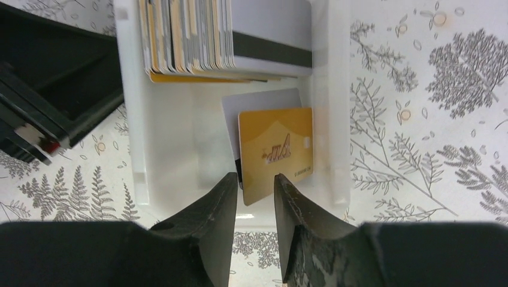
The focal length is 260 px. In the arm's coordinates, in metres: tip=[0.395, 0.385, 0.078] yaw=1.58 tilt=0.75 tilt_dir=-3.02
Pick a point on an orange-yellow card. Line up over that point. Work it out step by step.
Orange-yellow card: at (275, 130)
Where the gripper would land: (255, 178)
Offset right in the picture ~ 0.011 m
Offset up in the picture ~ 0.027 m
Picture right, in the arm's axes = (cos(yaw), sin(yaw)) = (cos(1.58), sin(1.58)) = (-0.009, 1.000)
Picture up, in the arm's axes = (-sin(yaw), cos(yaw)) = (-1.000, -0.009)
Move = offset right * picture right + offset up * picture up = 0.011 * (-0.009, 1.000) + 0.027 * (-1.000, -0.009) = (-0.027, 0.011) m
Target = tip + move = (0.395, 0.385) + (-0.027, 0.011) = (0.368, 0.396) m
Length of the move = sqrt((-0.027)**2 + 0.011**2) = 0.029 m
Already lined up (within 0.02 m)? 0.029 >= 0.02, so no
